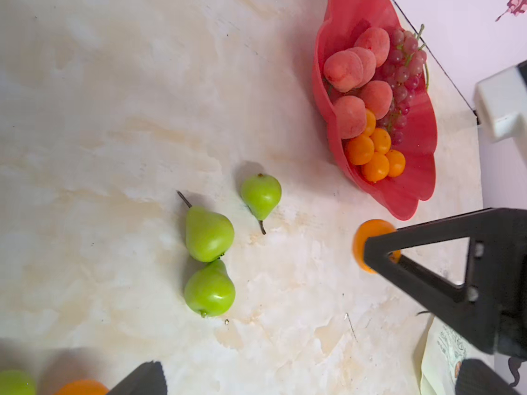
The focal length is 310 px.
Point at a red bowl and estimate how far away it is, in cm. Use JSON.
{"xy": [358, 9], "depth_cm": 34.9}
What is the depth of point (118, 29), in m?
0.199
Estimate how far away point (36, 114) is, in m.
0.164
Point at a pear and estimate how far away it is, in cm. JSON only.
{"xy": [262, 189], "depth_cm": 23.5}
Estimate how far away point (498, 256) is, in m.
0.150
